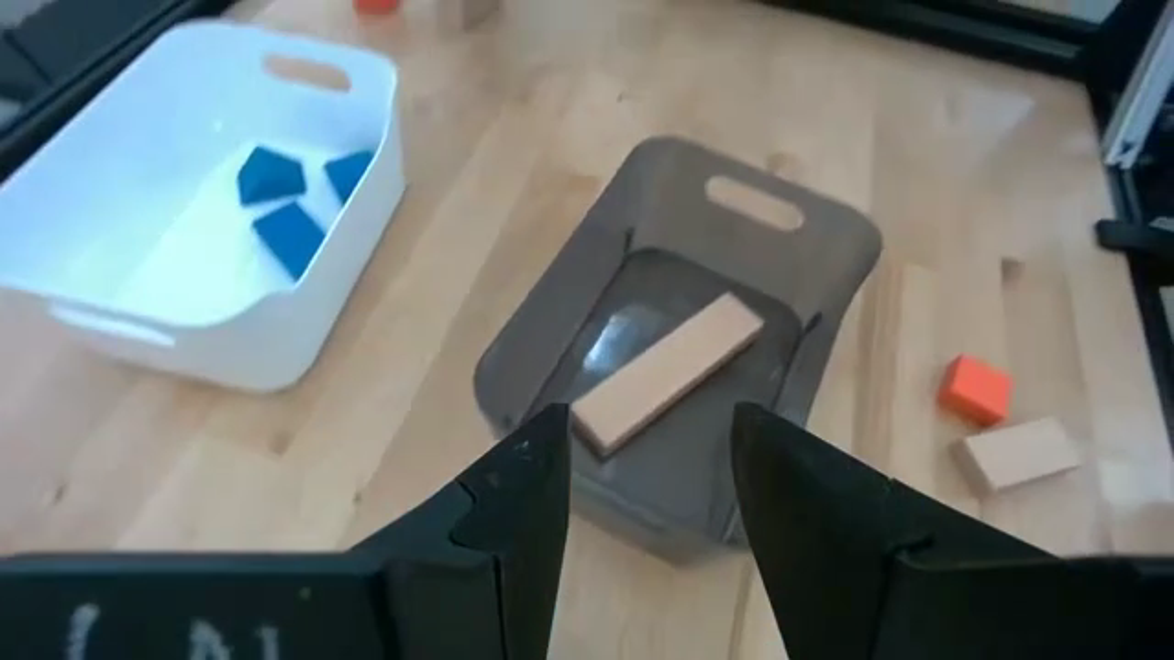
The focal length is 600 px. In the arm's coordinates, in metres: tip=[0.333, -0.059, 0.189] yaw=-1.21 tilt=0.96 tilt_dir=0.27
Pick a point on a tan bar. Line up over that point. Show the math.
Tan bar: pixel (668, 373)
Spot straight below the gripper: (562, 617)
Gap right in the picture: about 0.052 m
Gap up in the picture: about 0.119 m
Picture right, in the arm's axes = (cos(yaw), sin(yaw)) = (cos(-1.21), sin(-1.21)) = (0.353, -0.936)
Picture up, in the arm's axes = (-sin(yaw), cos(yaw)) = (0.936, 0.353)
Move = gap right * picture right + gap up * picture up = 0.052 * (0.353, -0.936) + 0.119 * (0.936, 0.353) = (0.130, -0.007) m
Target = tip + move = (0.333, -0.059) + (0.130, -0.007) = (0.463, -0.066) m
Length of the move = sqrt(0.130^2 + (-0.007)^2) = 0.130 m
Lined up before moving (within 0.02 m)? 0.130 >= 0.02, so no
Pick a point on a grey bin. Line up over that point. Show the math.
Grey bin: pixel (740, 286)
Spot straight below the gripper: (562, 617)
Gap right in the picture: about 0.105 m
Gap up in the picture: about 0.190 m
Picture right, in the arm's axes = (cos(yaw), sin(yaw)) = (cos(-1.21), sin(-1.21)) = (0.353, -0.936)
Picture up, in the arm's axes = (-sin(yaw), cos(yaw)) = (0.936, 0.353)
Move = gap right * picture right + gap up * picture up = 0.105 * (0.353, -0.936) + 0.190 * (0.936, 0.353) = (0.215, -0.031) m
Target = tip + move = (0.333, -0.059) + (0.215, -0.031) = (0.548, -0.090) m
Length of the move = sqrt(0.215^2 + (-0.031)^2) = 0.217 m
Lined up before moving (within 0.02 m)? 0.217 >= 0.02, so no
